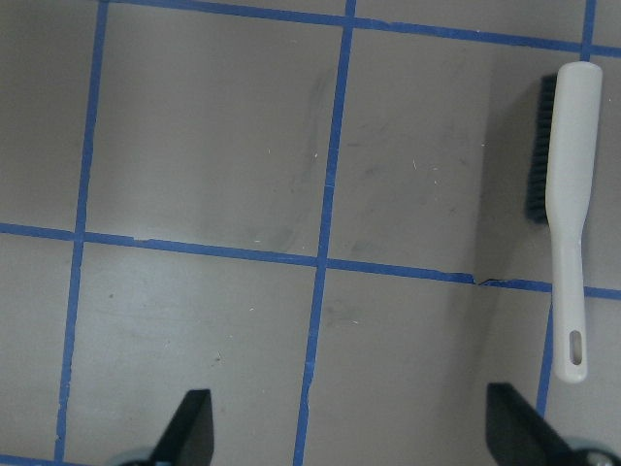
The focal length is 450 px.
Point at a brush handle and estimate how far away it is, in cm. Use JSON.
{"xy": [578, 80], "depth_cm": 39.2}
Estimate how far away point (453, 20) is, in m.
0.44
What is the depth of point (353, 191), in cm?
44.8
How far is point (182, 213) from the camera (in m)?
0.45
